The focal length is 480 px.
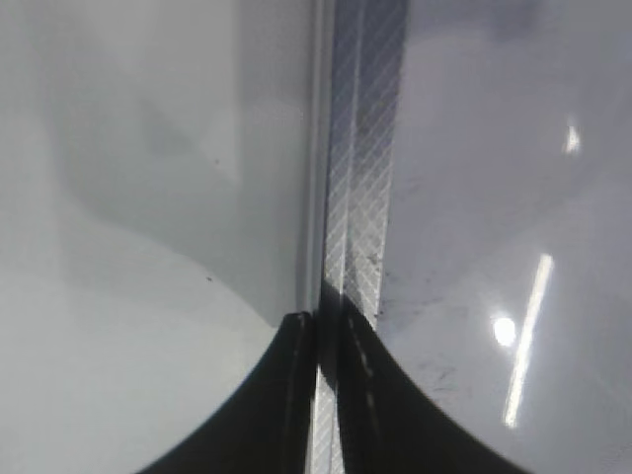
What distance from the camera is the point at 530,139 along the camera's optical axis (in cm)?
13.9

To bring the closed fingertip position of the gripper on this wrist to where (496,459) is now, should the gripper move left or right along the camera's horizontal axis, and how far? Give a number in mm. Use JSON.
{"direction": "right", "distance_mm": 21}

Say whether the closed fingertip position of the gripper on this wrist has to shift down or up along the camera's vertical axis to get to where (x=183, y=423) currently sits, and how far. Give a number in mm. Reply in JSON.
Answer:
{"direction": "down", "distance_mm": 25}

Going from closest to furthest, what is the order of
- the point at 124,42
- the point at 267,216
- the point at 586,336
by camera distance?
1. the point at 124,42
2. the point at 267,216
3. the point at 586,336

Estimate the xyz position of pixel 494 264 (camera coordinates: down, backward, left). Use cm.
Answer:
(1.4, -15.1, -5.5)

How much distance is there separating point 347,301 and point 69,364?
0.076 meters

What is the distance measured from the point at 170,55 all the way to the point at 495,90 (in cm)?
8.4

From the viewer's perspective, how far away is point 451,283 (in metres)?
0.150

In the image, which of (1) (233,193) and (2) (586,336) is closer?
(1) (233,193)

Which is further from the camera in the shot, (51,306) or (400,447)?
(51,306)

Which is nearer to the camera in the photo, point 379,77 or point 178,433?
point 379,77

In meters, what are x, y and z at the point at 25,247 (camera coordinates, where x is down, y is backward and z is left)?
(0.006, -0.116, 0.069)

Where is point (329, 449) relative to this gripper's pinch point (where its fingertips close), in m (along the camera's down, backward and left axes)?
(0.036, -0.032, -0.001)

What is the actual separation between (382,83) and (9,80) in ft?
0.276

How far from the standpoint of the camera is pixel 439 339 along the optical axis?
0.157m

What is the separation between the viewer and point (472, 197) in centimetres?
14.1

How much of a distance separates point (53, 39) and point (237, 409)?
84 millimetres

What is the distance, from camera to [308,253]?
14.0cm

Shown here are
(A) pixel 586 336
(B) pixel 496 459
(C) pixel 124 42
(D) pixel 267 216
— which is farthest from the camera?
(A) pixel 586 336

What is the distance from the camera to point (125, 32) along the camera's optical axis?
0.348 ft

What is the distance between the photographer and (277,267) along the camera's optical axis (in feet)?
0.452

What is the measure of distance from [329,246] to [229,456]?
0.076 metres

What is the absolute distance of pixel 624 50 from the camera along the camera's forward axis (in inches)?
5.40

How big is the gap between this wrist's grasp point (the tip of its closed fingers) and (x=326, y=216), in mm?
38

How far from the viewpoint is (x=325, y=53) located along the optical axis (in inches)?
4.76

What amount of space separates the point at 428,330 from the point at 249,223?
68 millimetres

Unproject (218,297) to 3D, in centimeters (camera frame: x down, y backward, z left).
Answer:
(2.1, -13.5, 2.7)
